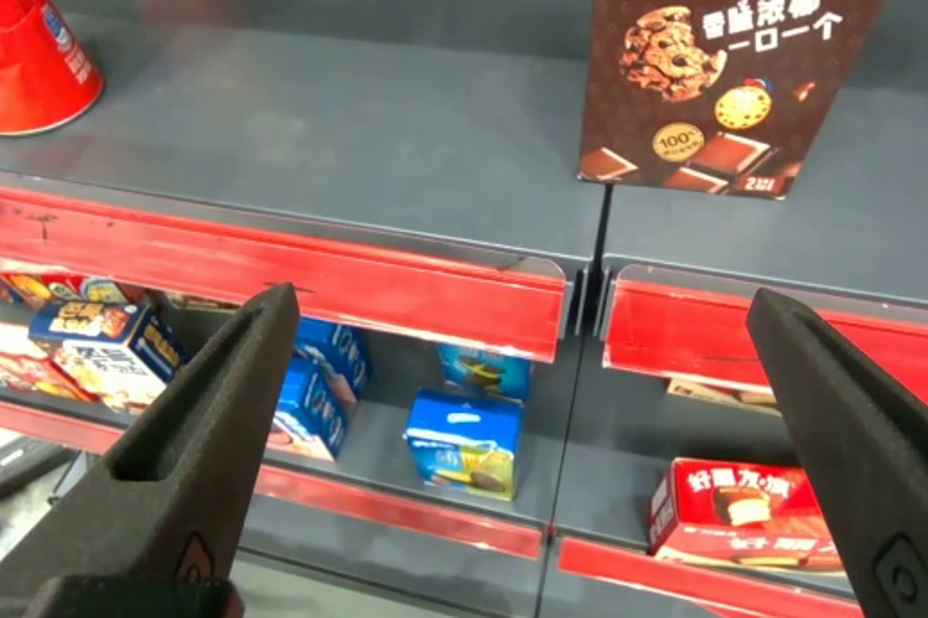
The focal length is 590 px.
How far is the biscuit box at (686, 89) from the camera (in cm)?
21.5
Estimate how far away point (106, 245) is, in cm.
29.3
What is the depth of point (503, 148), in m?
0.287
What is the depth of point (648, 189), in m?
0.265
